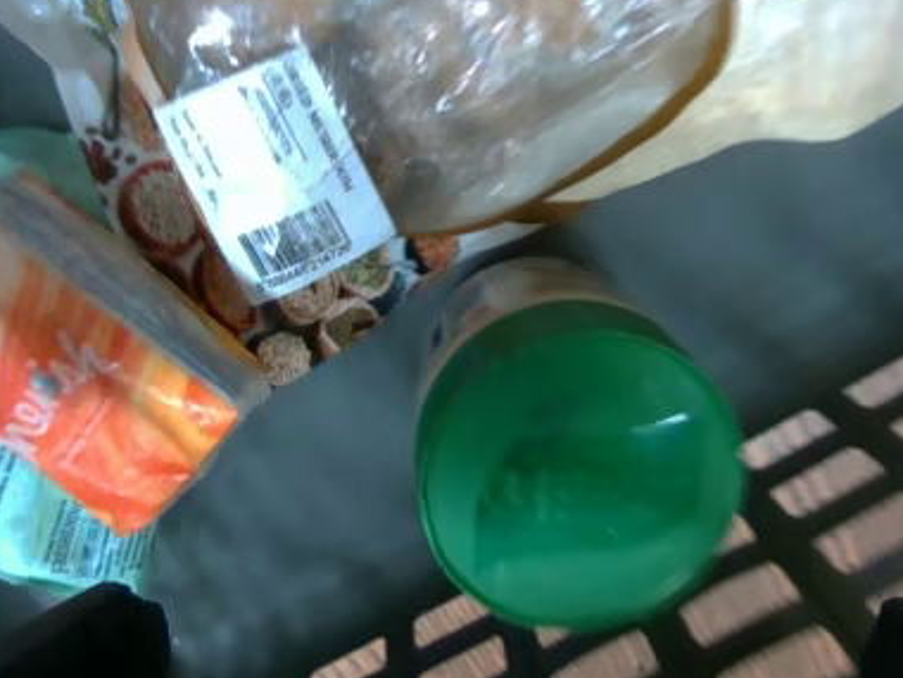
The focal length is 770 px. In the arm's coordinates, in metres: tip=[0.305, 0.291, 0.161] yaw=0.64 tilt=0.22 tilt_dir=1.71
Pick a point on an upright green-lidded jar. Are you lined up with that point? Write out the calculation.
Upright green-lidded jar: pixel (573, 474)
Where the gripper would land: (470, 453)
Error right in the image ≈ 0.021 m
Error up in the image ≈ -0.004 m
Image right, in the arm's axes = (cos(yaw), sin(yaw)) = (cos(0.64), sin(0.64)) = (0.802, 0.597)
Image up, in the arm's axes = (-sin(yaw), cos(yaw)) = (-0.597, 0.802)
Move = error right × image right + error up × image up = 0.021 × (0.802, 0.597) + (-0.004) × (-0.597, 0.802) = (0.019, 0.009) m
New position = tip + move = (0.305, 0.291) + (0.019, 0.009) = (0.324, 0.300) m
Distance to move = √(0.019² + 0.009²) = 0.021 m
Lined up (within 0.02 m)? 0.021 ≥ 0.02, so no
